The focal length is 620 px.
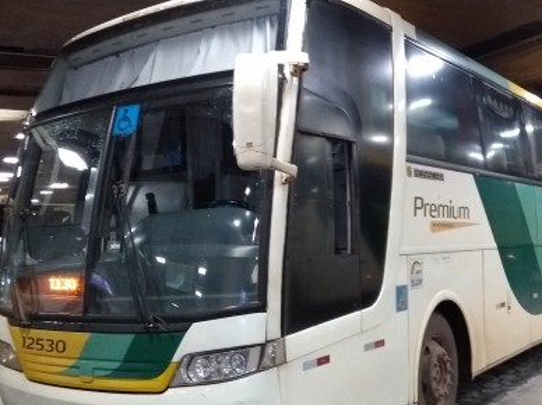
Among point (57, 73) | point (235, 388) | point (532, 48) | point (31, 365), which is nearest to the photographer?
point (235, 388)

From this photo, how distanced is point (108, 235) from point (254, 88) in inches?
55.2

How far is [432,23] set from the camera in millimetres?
10265

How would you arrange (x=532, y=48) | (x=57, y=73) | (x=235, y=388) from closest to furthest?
(x=235, y=388) < (x=57, y=73) < (x=532, y=48)

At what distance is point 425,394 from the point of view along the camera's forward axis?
209 inches

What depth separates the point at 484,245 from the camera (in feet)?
20.7

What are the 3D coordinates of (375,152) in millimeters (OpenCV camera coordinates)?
(774, -368, 4559)

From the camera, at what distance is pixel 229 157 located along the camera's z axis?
3817 millimetres

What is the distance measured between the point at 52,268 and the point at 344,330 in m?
1.98

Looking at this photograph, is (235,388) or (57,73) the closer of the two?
(235,388)

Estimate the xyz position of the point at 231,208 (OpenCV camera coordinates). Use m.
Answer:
(-0.24, 0.04, 3.74)

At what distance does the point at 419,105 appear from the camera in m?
5.33

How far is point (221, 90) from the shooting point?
12.5 ft

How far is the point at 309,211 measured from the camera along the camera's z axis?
3906 millimetres

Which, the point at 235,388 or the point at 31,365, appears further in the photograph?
the point at 31,365

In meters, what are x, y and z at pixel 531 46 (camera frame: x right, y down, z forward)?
(4.97, -2.97, 11.57)

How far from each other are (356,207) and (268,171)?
0.91 metres

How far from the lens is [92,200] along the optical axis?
4047 mm

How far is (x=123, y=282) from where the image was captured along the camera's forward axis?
12.6 feet

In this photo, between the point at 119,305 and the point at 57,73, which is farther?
the point at 57,73

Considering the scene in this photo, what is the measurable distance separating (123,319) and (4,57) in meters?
9.39

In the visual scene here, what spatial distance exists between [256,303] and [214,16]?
198 cm

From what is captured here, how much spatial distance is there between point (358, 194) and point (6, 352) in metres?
2.73
